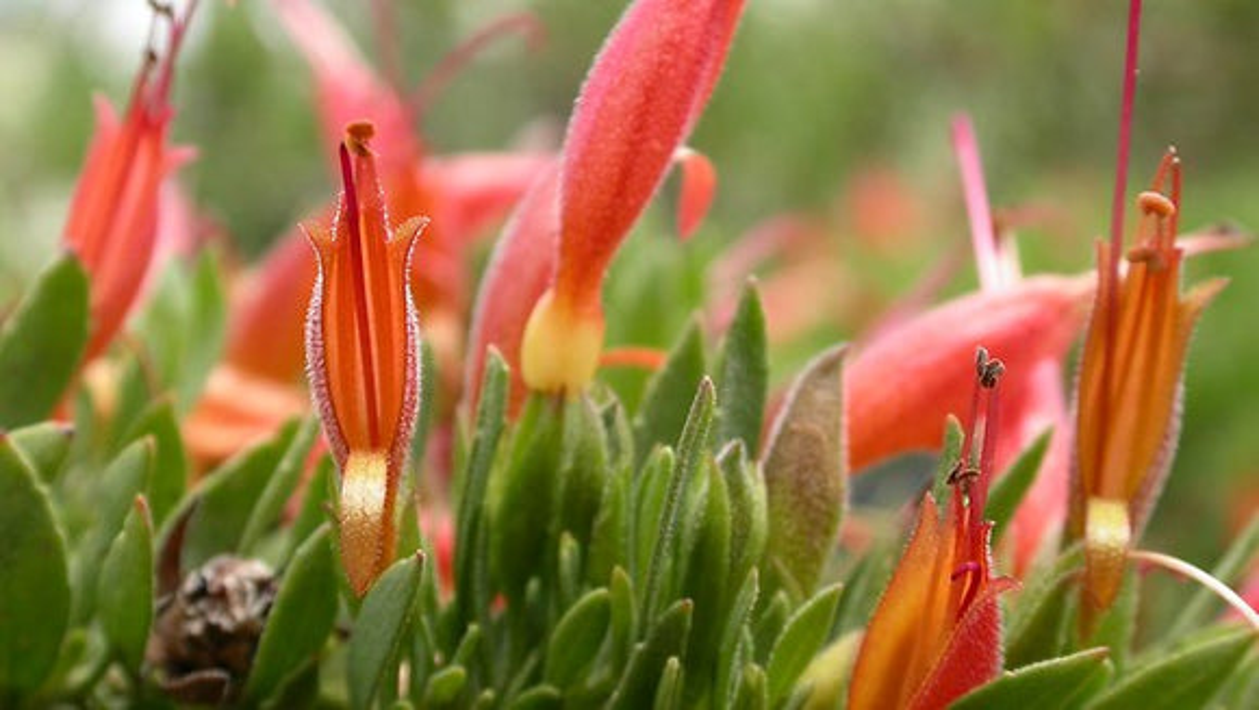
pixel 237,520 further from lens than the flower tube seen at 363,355 Yes
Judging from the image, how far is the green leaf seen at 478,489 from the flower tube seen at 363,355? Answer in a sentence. The 3D distance between the green leaf seen at 478,489 and the flower tube seen at 363,355 comes to 0.8 in.
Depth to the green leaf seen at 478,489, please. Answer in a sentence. The green leaf seen at 478,489 sits 6.5 in from the camera.
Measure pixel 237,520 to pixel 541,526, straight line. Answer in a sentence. The real-world distance between pixel 237,520 and pixel 541,526 is approximately 0.9 in.
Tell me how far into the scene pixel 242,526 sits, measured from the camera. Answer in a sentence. Pixel 242,526 lies at roughly 7.0 in from the camera.
